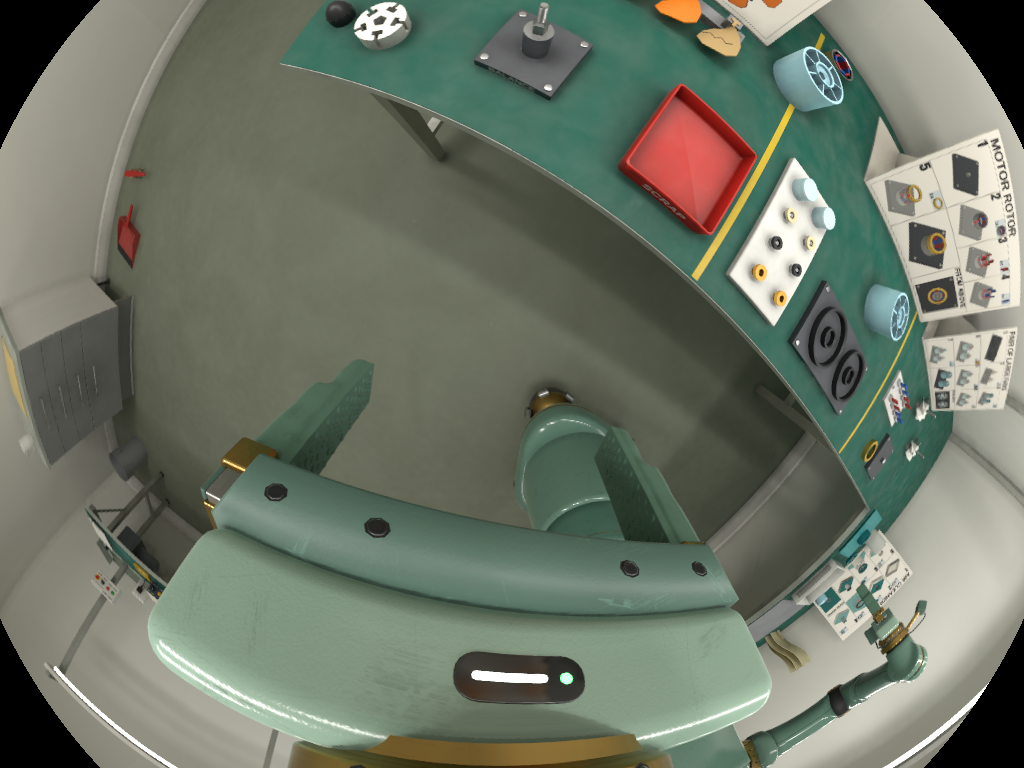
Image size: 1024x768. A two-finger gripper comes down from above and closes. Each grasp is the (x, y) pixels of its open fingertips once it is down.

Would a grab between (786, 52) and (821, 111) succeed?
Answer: Yes

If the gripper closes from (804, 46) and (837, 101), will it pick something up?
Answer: No

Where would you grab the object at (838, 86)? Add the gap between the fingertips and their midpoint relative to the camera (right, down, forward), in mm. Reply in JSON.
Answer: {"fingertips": [[788, 51], [822, 110]], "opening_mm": 90, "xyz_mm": [380, -392, 184]}

